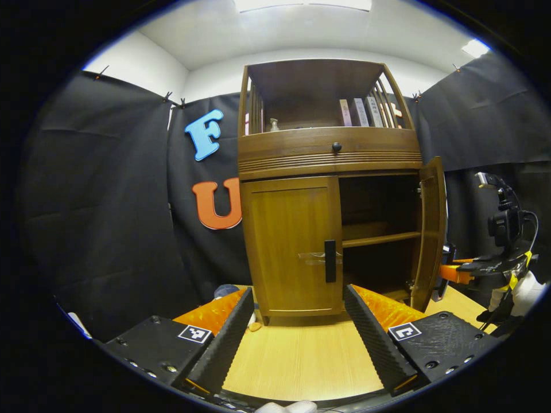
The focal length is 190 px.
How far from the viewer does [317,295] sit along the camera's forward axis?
19.29 inches

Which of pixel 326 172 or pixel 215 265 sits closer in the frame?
pixel 326 172

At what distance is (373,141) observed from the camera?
0.42 m

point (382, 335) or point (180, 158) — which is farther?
point (180, 158)

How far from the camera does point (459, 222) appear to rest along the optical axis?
62.6 centimetres

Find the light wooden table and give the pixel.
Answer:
[305, 362]

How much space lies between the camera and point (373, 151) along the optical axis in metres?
0.43

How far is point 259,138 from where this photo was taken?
1.565ft

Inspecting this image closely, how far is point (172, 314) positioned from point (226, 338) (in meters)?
1.04

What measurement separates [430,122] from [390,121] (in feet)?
2.26

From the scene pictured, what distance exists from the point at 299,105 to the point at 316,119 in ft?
0.40

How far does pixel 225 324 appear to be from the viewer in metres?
0.09

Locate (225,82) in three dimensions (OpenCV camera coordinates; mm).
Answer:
(-388, -972, 970)

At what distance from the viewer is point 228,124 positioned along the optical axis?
0.94m

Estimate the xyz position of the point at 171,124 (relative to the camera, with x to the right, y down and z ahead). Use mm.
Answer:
(-665, -567, 896)

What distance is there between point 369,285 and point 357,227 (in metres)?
0.28

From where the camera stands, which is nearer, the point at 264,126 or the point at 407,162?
the point at 407,162

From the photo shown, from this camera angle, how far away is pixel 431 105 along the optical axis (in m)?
0.71

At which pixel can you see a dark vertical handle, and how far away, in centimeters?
(330, 261), 44.8 centimeters

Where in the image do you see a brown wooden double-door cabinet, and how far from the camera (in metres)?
[330,155], 0.447 metres
